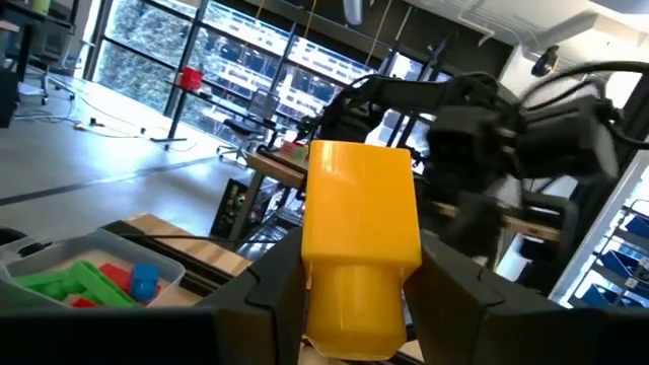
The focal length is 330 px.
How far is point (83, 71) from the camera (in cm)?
449.7
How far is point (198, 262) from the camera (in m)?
0.660
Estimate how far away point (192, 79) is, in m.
3.994
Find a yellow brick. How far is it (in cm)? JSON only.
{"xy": [361, 223], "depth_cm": 8.7}
